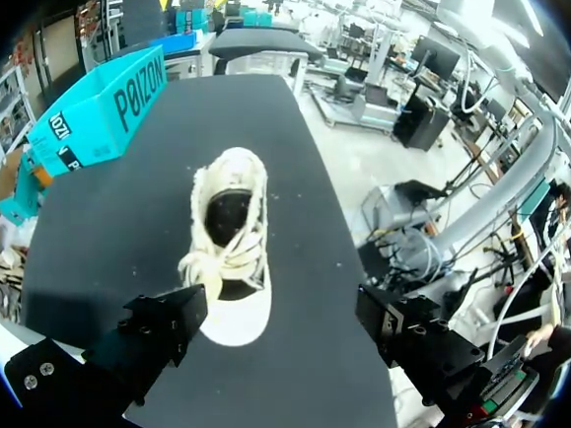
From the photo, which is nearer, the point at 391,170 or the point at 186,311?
the point at 186,311

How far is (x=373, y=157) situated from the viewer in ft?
5.559

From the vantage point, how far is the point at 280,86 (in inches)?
23.16

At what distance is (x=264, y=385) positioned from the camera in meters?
0.181

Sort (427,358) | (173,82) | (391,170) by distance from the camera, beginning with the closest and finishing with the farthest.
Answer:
1. (427,358)
2. (173,82)
3. (391,170)

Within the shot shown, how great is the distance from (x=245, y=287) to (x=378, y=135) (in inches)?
87.34

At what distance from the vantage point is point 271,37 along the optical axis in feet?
3.837

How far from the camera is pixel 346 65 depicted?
2.472 meters

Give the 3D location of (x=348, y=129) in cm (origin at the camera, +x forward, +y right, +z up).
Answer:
(186.3, 62.1, 82.4)

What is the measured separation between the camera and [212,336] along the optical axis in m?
0.169

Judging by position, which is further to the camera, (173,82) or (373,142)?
(373,142)

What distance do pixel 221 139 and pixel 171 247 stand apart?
23.6cm

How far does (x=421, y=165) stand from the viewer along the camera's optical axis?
1.847 meters

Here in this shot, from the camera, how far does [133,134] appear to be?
35.9 cm

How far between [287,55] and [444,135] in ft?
10.277

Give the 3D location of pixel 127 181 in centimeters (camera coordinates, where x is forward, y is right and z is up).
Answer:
(29.2, -28.2, 5.8)

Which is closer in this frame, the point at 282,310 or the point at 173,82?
the point at 282,310

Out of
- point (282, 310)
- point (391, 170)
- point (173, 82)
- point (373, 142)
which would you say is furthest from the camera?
point (373, 142)

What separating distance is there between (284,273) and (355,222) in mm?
1061

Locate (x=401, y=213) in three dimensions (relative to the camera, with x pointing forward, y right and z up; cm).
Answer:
(95.9, 60.1, 0.3)

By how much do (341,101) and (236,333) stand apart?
7.977 feet

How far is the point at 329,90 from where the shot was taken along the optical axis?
2185mm

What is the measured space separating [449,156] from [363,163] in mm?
1858
